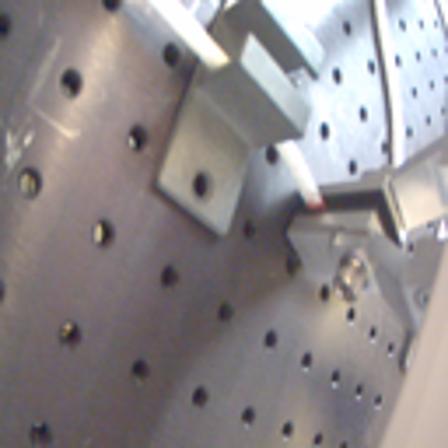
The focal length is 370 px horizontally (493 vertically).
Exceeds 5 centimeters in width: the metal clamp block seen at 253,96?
no
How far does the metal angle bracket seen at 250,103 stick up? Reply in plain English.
In this pose, the height of the metal angle bracket seen at 250,103 is 2.8 centimeters.
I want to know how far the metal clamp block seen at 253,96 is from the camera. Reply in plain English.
Measured from the camera, the metal clamp block seen at 253,96 is 10.6 centimeters away.
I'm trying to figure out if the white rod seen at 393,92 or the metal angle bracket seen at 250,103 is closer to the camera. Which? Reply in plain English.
Of the metal angle bracket seen at 250,103 and the white rod seen at 393,92, the one nearer the lens is the metal angle bracket.
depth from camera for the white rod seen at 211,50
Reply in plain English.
The estimated depth of the white rod seen at 211,50 from the camera is 10.9 centimeters.
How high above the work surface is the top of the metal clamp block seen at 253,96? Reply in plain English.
The top of the metal clamp block seen at 253,96 is 2.8 centimeters above the work surface.
